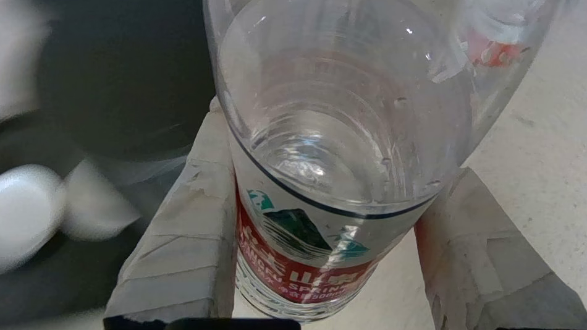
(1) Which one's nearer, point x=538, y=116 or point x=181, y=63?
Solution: point x=181, y=63
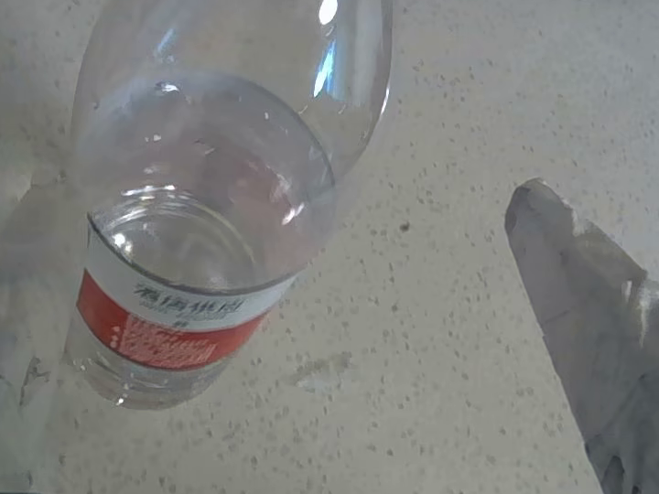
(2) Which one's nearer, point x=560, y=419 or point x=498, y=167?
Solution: point x=560, y=419
